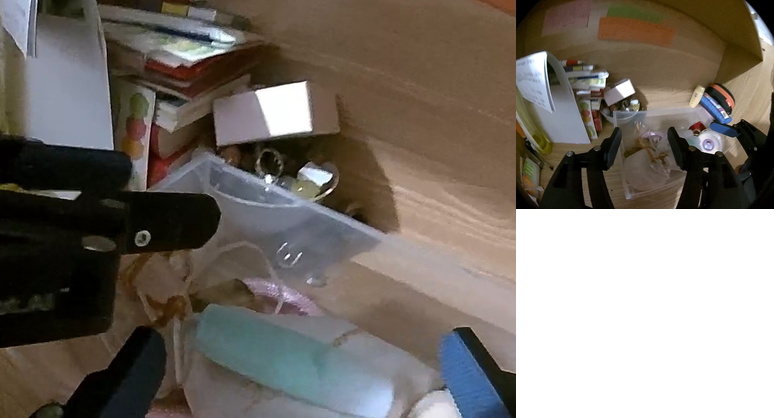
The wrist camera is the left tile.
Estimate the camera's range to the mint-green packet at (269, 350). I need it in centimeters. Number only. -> 12.5
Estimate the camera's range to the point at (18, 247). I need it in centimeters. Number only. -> 6.2
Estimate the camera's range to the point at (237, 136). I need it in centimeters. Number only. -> 27.5
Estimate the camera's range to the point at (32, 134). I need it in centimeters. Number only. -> 30.4
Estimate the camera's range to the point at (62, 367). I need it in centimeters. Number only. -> 19.9
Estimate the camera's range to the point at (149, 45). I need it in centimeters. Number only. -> 23.0
